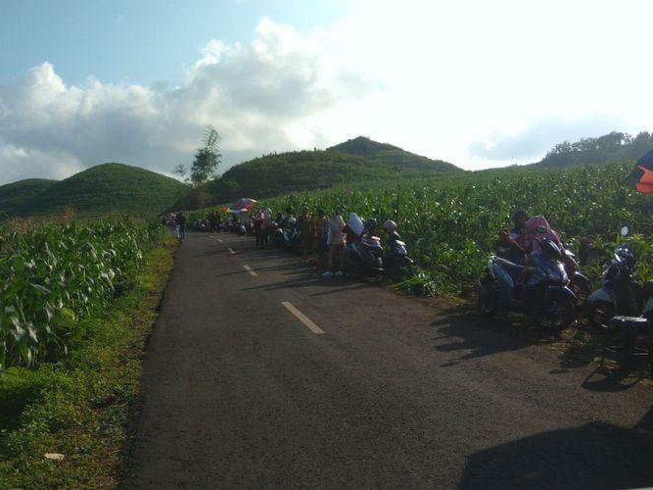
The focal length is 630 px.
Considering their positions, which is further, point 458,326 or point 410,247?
point 410,247

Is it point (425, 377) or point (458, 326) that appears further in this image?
point (458, 326)

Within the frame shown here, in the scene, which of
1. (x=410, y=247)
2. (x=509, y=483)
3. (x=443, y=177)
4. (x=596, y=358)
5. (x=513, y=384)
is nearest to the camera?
(x=509, y=483)

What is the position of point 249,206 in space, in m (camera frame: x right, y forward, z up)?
(-5.78, 47.08, 2.89)

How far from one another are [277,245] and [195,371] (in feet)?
70.9

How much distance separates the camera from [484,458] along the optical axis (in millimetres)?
4725

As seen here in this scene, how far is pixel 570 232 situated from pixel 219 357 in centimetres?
1242

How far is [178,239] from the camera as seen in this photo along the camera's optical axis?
39956mm

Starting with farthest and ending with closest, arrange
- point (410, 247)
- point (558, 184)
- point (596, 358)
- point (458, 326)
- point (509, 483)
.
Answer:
1. point (558, 184)
2. point (410, 247)
3. point (458, 326)
4. point (596, 358)
5. point (509, 483)

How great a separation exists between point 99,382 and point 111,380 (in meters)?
0.16

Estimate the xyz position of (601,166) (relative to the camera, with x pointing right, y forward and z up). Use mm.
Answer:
(11550, 26172, 3308)

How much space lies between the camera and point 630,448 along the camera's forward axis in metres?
4.83

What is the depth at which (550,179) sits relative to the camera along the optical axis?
2317cm

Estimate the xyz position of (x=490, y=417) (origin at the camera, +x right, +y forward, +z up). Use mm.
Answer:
(1476, 5611, -1551)

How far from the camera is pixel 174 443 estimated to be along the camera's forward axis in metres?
5.33

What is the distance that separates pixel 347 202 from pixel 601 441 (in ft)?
73.9

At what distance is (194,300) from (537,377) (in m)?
8.47

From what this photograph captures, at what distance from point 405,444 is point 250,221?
4028 cm

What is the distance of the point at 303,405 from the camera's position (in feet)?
20.1

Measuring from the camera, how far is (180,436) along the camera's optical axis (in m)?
5.48

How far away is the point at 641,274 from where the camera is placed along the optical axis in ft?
33.2

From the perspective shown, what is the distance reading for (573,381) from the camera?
266 inches
